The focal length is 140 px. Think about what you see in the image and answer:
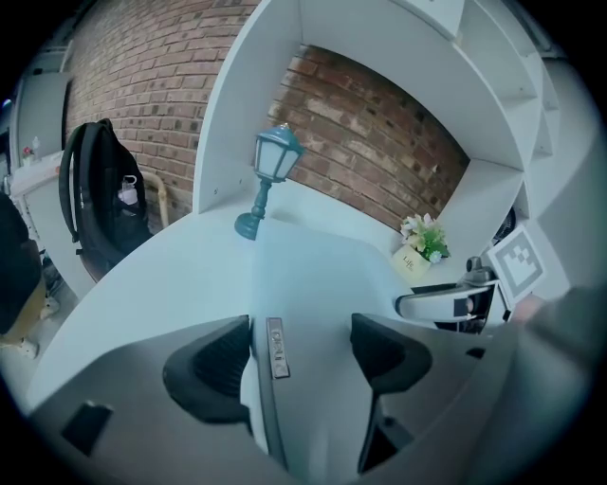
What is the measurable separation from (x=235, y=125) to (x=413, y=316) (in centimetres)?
42.1

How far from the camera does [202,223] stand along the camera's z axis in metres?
0.231

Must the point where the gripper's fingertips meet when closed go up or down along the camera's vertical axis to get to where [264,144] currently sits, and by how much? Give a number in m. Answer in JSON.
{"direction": "up", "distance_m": 0.188}

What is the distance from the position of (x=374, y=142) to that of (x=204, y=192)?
53.6cm

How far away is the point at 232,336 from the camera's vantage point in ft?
0.201

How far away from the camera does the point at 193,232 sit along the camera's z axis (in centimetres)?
20.4

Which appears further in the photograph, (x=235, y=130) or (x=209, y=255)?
(x=235, y=130)

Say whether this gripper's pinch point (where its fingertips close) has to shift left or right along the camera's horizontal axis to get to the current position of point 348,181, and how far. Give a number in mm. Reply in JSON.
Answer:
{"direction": "right", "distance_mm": 158}

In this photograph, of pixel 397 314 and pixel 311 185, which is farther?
pixel 311 185

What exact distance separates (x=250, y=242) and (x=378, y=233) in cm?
46.0

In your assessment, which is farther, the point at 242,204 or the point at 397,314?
the point at 242,204

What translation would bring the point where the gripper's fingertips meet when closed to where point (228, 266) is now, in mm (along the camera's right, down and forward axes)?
(-116, -20, 80)

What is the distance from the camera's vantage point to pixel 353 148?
42.8cm

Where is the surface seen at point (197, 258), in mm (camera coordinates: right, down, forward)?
(-149, 21, 175)

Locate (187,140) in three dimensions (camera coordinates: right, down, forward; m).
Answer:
(-0.466, -0.414, 0.405)

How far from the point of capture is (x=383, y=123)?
370 mm

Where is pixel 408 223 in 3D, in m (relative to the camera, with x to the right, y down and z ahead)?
(0.349, -0.069, 0.415)

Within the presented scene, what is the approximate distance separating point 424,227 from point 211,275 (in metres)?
0.536

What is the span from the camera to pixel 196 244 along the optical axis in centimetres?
19.1

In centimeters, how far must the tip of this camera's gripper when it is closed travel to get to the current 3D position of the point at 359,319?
4.0

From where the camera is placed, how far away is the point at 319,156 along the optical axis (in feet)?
1.479

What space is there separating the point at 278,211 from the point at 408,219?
420 millimetres

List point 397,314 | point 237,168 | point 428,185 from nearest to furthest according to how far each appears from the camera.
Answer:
point 397,314 < point 237,168 < point 428,185

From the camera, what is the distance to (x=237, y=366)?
61 millimetres

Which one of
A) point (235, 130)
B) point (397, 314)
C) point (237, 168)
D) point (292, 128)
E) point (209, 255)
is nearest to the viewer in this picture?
point (397, 314)

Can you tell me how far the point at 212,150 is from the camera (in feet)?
0.661

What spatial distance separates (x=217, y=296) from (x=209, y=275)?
3.3 centimetres
